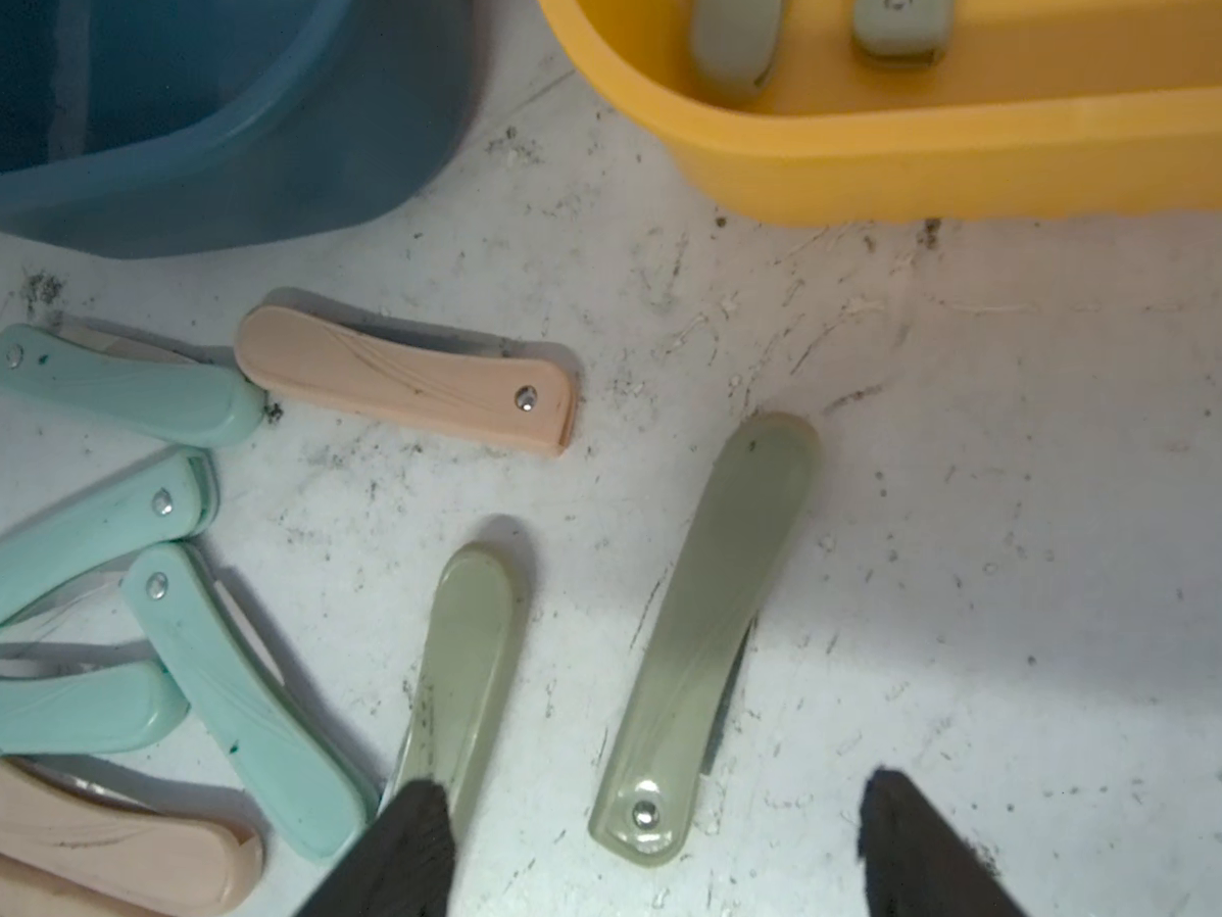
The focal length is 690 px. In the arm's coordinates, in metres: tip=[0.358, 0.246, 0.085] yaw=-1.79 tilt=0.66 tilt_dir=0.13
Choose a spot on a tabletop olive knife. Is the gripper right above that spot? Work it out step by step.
Tabletop olive knife: at (703, 631)
Where the gripper would land: (720, 711)
Error right in the image ≈ -0.004 m
Error up in the image ≈ 0.017 m
Image right, in the arm's axes = (cos(yaw), sin(yaw)) = (cos(-1.79), sin(-1.79)) = (-0.217, -0.976)
Image up, in the arm's axes = (-sin(yaw), cos(yaw)) = (0.976, -0.217)
Move = error right * image right + error up * image up = -0.004 * (-0.217, -0.976) + 0.017 * (0.976, -0.217) = (0.017, 0.000) m
Target = tip + move = (0.358, 0.246) + (0.017, 0.000) = (0.375, 0.246) m
Distance to move = sqrt(0.017^2 + 0.000^2) = 0.017 m
Lined up (within 0.02 m)? 0.017 < 0.02, so yes
